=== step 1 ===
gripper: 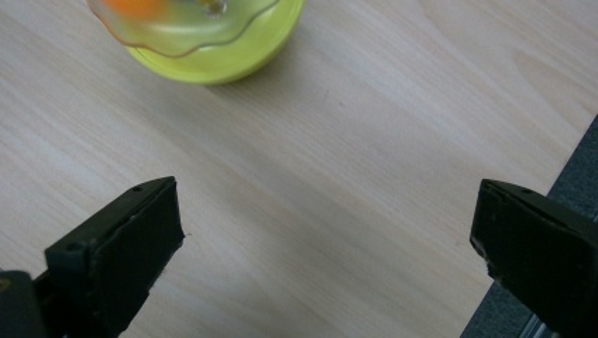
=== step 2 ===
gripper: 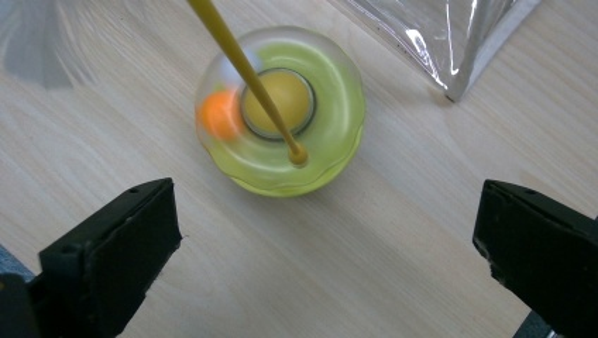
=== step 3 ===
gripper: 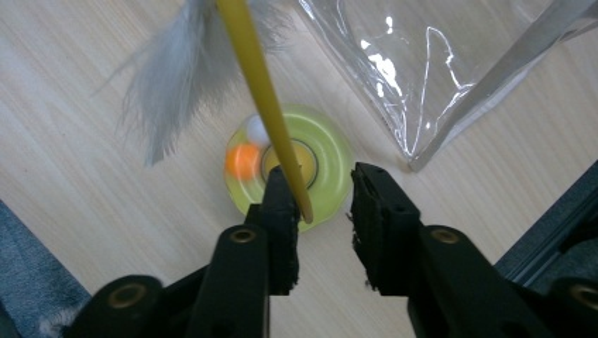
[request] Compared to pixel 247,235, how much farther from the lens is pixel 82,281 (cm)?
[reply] 15.0 centimeters
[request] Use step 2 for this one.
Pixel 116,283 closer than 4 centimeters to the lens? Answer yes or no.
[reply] No
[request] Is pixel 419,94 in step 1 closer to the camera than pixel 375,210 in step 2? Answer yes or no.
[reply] Yes
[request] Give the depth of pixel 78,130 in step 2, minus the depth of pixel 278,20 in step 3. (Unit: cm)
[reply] -5.7 centimeters
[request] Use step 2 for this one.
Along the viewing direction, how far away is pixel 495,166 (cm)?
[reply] 20.7 centimeters
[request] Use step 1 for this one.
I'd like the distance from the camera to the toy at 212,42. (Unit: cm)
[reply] 11.0 centimeters
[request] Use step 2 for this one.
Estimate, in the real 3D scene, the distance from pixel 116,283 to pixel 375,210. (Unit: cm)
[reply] 16.2 centimeters
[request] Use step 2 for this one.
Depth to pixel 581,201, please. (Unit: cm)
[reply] 20.7 centimeters
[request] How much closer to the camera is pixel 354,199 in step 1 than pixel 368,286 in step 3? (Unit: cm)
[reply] 10.2 centimeters
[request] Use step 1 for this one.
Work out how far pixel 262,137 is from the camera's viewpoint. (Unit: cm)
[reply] 16.4 centimeters
